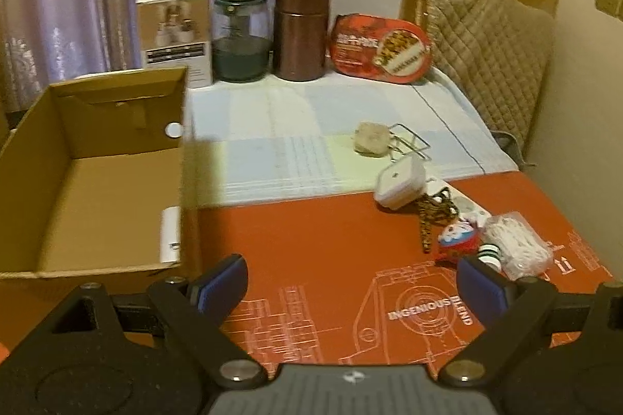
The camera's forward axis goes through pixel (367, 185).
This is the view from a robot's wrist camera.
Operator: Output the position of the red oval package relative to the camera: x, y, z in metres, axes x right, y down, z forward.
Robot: (0.032, -0.241, 0.753)
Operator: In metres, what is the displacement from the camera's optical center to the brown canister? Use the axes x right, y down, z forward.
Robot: (-0.096, -0.296, 0.661)
